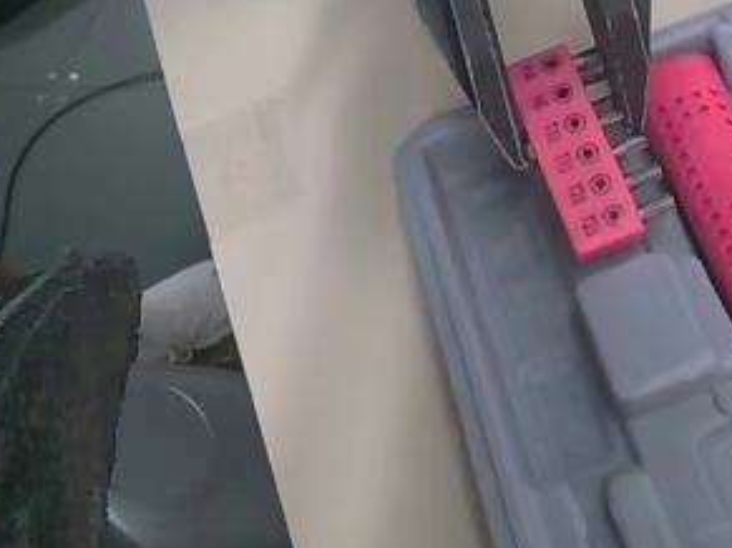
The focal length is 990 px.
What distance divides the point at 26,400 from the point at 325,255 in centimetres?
19.7

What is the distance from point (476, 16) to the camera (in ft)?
0.728

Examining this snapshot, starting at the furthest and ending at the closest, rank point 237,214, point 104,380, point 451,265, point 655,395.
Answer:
point 237,214 → point 451,265 → point 655,395 → point 104,380

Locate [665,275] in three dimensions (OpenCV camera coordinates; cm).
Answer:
(6.5, 0.0, 21.2)

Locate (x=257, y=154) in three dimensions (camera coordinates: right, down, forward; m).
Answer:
(-0.032, -0.036, 0.296)

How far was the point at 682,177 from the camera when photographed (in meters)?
0.223

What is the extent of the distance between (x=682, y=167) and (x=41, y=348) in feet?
0.586

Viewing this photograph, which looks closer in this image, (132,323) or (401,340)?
(132,323)

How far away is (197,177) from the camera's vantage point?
30.1 centimetres

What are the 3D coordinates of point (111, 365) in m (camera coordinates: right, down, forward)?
(-0.024, 0.009, 0.095)

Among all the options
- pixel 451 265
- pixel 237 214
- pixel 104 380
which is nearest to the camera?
pixel 104 380

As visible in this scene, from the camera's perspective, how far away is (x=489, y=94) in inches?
8.88

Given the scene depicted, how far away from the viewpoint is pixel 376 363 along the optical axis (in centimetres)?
24.7

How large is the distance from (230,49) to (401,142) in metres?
0.094

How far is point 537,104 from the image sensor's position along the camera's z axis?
0.789 feet

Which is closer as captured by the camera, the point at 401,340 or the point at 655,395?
the point at 655,395

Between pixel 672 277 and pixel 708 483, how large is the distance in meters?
0.044

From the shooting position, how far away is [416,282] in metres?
0.253

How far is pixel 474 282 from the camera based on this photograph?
23.7cm

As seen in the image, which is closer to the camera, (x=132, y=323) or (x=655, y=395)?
(x=132, y=323)

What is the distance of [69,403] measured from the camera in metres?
0.082

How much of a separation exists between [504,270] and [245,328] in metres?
0.073

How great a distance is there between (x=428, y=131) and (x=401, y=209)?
0.022 meters
